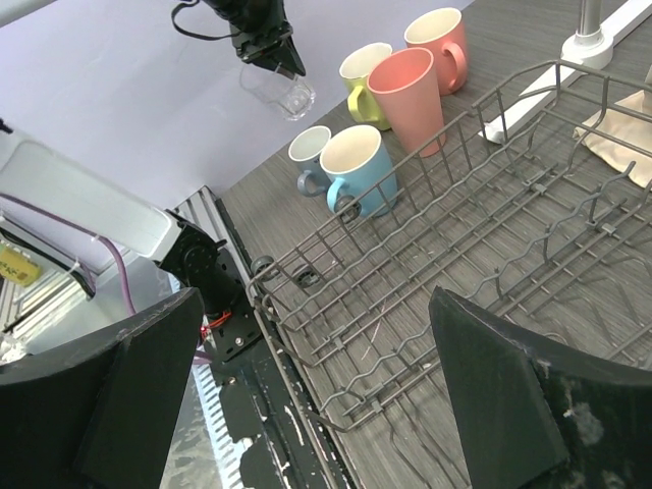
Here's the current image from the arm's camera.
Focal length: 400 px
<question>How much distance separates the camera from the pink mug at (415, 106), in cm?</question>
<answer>I'd say 49.7 centimeters.</answer>
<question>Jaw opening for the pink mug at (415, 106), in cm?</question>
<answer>Around 7.3 centimeters across.</answer>
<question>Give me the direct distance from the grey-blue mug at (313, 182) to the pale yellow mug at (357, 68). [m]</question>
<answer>Close to 0.188 meters.</answer>
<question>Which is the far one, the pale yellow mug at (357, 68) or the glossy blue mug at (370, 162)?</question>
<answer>I think the pale yellow mug.</answer>
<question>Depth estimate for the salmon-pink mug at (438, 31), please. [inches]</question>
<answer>It's roughly 22.9 inches from the lens.</answer>
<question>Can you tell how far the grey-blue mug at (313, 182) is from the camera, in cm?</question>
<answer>The camera is 57.4 centimeters from the grey-blue mug at (313, 182).</answer>
